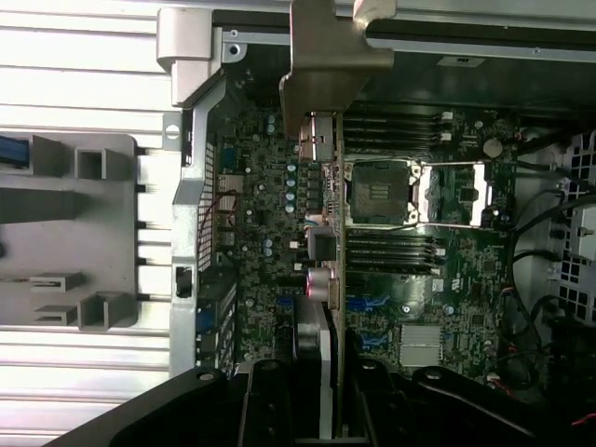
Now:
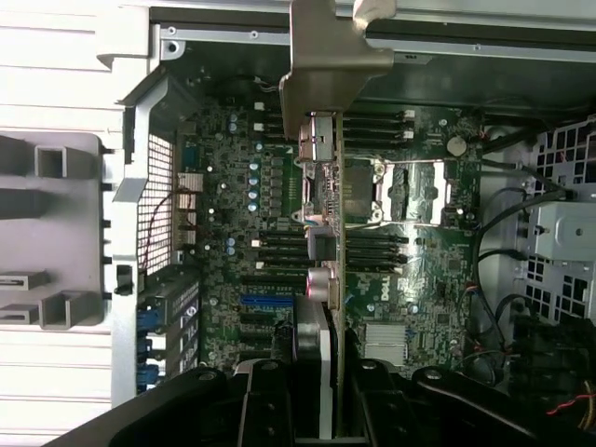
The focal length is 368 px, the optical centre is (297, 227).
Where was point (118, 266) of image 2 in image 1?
[177, 268]
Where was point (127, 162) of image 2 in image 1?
[183, 164]
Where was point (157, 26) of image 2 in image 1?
[220, 29]
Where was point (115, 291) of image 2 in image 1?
[177, 294]
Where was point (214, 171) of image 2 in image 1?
[252, 173]
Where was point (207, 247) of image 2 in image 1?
[244, 248]
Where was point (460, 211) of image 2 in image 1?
[496, 213]
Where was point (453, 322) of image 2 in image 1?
[488, 323]
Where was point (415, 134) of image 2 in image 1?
[452, 136]
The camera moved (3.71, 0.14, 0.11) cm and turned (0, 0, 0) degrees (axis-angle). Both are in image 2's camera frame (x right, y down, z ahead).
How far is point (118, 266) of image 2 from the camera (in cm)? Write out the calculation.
Same point in image 1: (177, 268)
Lens distortion: small
With the camera's turn undone = (177, 268) rotated by (0, 0, 0) degrees = (177, 268)
Shift in x = 177 - 118 = 59 px
Pixels from centre = 177 - 297 = -120 px
Depth = (focal length · move right - pixels from centre · move ahead) / shift = (368 · 3.71 - (-120) · 0.11) / 59 = (1365.28 - (-13.2)) / 59 = 1378.48 / 59 = 23.4 cm
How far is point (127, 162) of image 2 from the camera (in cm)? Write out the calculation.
Same point in image 1: (183, 164)
Lens distortion: small
With the camera's turn undone = (183, 164) rotated by (0, 0, 0) degrees = (183, 164)
Shift in x = 183 - 127 = 56 px
Pixels from centre = 183 - 297 = -114 px
Depth = (focal length · move right - pixels from centre · move ahead) / shift = (368 · 3.71 - (-114) · 0.11) / 56 = (1365.28 - (-12.54)) / 56 = 1377.82 / 56 = 24.6 cm
